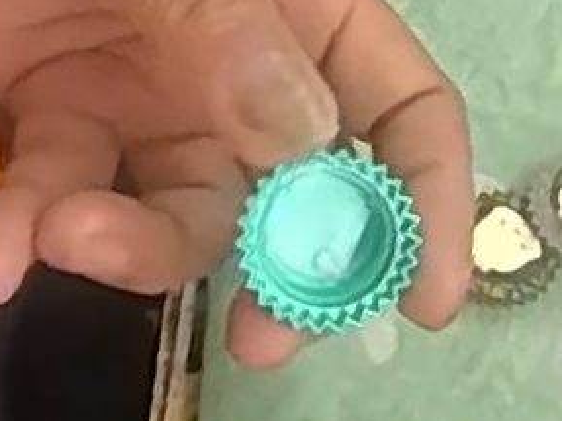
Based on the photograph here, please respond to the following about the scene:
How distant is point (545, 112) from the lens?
1.067 feet

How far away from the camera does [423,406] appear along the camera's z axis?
11.78 inches

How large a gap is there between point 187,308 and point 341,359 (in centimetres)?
4.1

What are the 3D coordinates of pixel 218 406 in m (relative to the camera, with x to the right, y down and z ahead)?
(-0.014, 0.044, 0.301)

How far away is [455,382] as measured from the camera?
30.1cm

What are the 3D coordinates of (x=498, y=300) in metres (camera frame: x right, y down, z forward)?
(0.051, 0.021, 0.305)

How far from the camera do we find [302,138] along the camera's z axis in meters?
0.224

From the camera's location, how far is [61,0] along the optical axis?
0.278m

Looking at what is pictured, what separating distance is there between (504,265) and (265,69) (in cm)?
10.4

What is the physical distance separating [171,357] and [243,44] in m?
0.112

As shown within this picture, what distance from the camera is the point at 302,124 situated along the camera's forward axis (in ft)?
0.734

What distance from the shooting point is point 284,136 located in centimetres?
22.5

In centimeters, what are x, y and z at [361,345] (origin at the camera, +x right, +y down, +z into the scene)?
(1.9, 3.1, 30.4)

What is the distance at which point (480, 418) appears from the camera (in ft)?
0.977

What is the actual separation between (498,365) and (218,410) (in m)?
0.065

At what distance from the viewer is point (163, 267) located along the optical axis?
0.838ft

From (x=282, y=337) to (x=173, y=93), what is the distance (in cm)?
6.6
